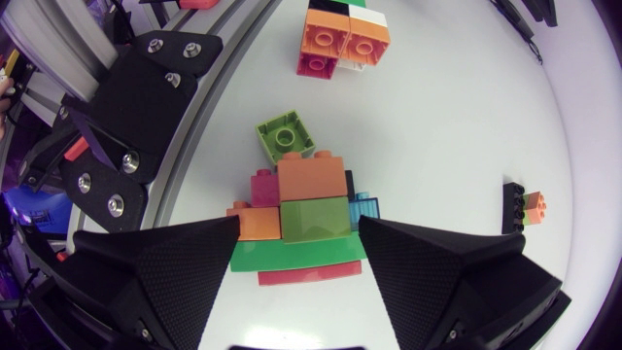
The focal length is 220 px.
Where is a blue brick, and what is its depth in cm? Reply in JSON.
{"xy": [363, 205], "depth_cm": 13.8}
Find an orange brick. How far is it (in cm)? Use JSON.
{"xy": [259, 223], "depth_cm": 11.9}
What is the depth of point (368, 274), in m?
0.152
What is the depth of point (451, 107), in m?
0.207
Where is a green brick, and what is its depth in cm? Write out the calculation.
Pixel: (314, 218)
Endpoints: (281, 222), (349, 217)
Size in the image = sqrt((349 - 281)^2 + (222 - 217)^2) = 68 px
Actual size: about 3.2 cm
Distance = focal length * actual size / size in the image = 220 * 3.2 / 68 = 10.4 cm
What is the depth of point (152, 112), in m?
0.102
